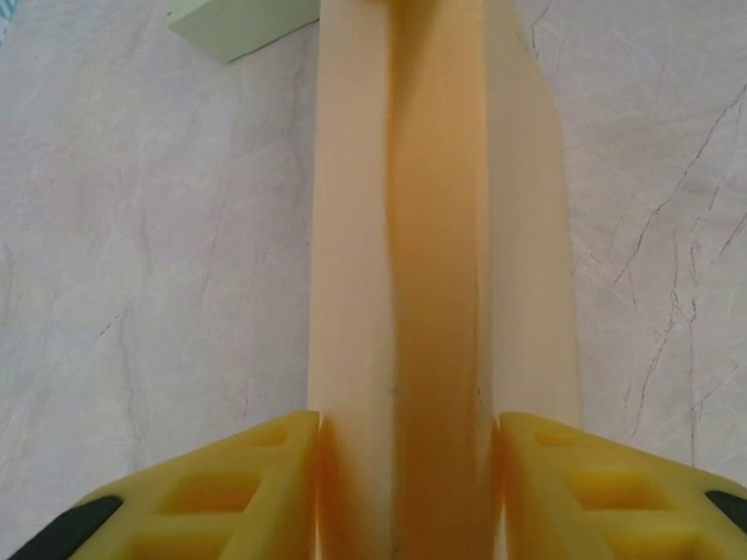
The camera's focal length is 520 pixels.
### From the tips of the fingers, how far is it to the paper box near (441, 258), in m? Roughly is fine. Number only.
0.03

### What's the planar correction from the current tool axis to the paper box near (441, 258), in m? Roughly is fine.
0.01 right; 0.03 up

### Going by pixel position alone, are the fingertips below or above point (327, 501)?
above

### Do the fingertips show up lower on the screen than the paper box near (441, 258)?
yes

